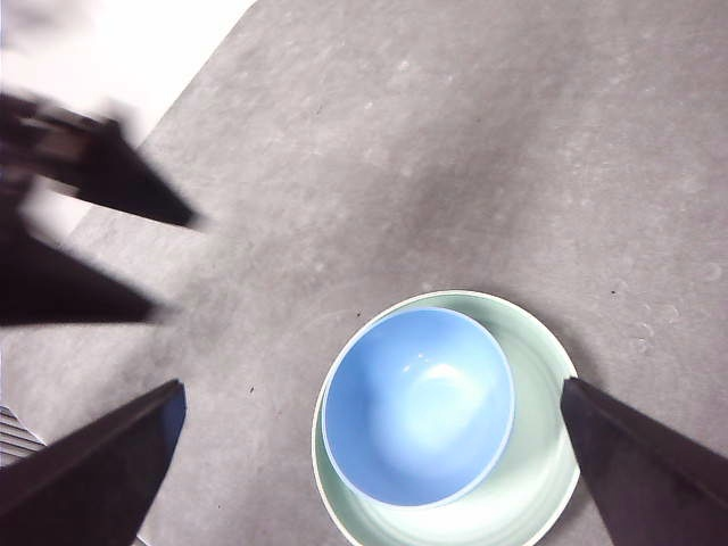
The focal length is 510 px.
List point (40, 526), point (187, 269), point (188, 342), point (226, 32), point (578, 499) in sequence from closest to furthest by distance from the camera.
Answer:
point (40, 526)
point (578, 499)
point (188, 342)
point (187, 269)
point (226, 32)

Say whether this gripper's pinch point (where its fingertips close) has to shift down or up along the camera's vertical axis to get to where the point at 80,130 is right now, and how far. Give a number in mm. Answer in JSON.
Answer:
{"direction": "up", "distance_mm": 92}

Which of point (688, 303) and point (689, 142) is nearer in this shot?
point (688, 303)

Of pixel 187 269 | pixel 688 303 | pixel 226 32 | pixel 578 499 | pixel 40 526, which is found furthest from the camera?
pixel 226 32

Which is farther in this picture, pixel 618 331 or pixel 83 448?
pixel 618 331

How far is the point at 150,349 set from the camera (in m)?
0.567

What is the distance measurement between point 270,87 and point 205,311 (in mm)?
372

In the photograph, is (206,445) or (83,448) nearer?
(83,448)

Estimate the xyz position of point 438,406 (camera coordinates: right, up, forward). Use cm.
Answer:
(5.0, -10.3, 38.9)

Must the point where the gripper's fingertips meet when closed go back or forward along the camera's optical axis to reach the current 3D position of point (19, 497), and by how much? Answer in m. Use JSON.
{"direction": "back", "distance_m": 0.050}

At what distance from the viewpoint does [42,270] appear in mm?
176

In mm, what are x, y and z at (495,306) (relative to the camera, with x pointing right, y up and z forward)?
(93, -27, 389)

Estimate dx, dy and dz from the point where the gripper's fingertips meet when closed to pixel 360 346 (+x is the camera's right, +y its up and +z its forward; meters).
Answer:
(-0.011, -0.027, 0.265)

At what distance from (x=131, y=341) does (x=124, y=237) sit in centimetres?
19.1

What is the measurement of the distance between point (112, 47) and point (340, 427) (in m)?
0.752

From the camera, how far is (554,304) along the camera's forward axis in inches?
15.59

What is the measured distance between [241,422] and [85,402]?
0.735ft

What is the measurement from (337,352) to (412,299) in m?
0.087

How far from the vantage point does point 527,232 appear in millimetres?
439

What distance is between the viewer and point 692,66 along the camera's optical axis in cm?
45.5

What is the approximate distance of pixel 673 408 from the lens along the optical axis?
32.5 centimetres

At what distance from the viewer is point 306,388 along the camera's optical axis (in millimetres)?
451

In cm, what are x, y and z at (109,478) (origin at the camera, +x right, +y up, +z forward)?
(-4.8, -3.7, 9.3)

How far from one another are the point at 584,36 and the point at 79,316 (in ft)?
1.769

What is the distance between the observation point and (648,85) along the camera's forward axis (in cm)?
46.5

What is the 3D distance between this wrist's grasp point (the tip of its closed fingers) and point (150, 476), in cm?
5.1

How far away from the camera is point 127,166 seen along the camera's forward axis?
0.789ft
